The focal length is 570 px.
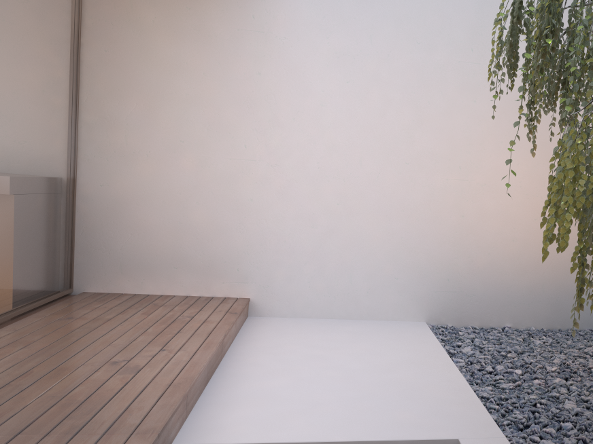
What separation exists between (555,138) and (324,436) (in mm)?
3062

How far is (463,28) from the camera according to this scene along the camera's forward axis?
4192 mm

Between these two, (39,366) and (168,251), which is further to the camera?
(168,251)

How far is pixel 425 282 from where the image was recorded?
4.33 metres

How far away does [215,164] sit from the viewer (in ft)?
14.3

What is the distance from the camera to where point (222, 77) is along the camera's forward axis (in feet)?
14.1

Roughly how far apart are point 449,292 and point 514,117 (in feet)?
4.76

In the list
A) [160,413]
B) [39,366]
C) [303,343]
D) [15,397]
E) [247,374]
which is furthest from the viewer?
[303,343]

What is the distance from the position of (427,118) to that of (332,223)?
1.05m

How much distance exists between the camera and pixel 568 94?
2.24 m

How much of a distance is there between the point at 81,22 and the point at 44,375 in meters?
2.54

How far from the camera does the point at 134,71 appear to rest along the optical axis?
14.2 feet

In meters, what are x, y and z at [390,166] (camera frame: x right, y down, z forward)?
(0.67, -0.42, 4.29)

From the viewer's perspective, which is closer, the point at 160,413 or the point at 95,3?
the point at 160,413

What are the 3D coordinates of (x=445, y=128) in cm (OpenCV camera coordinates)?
(108, -71, 424)

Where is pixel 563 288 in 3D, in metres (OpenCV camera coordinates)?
(2.13, 0.53, 4.27)

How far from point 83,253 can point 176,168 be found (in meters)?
0.83

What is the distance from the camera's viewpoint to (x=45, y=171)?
13.1 ft

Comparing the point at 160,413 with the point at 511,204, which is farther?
the point at 511,204

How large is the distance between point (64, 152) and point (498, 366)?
10.1ft

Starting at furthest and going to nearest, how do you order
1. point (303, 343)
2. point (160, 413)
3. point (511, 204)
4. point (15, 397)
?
point (511, 204), point (303, 343), point (15, 397), point (160, 413)

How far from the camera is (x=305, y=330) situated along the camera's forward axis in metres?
4.02

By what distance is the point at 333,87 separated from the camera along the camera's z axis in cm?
427
